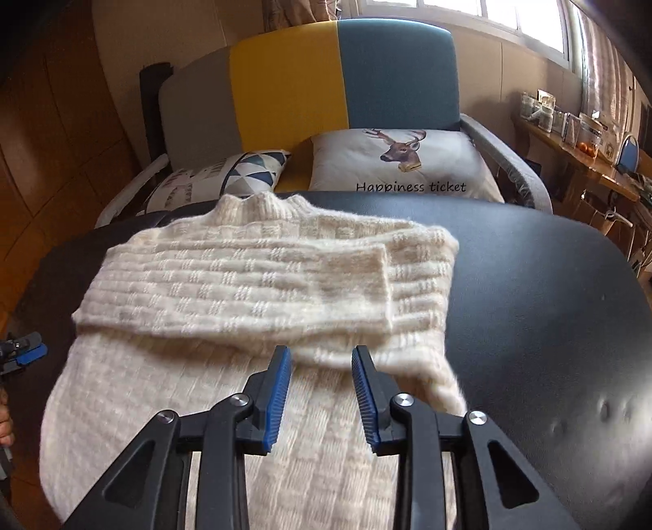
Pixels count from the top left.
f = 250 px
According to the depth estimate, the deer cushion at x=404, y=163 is 21 inches from the camera.
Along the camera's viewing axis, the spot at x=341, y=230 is 10 inches out.
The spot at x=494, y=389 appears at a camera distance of 6 inches.
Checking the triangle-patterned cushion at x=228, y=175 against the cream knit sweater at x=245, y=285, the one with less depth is the cream knit sweater.
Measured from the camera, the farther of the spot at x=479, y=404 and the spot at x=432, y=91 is the spot at x=432, y=91.
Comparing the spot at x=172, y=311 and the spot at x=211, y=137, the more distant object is the spot at x=211, y=137.
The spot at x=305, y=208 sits 11 inches from the camera.
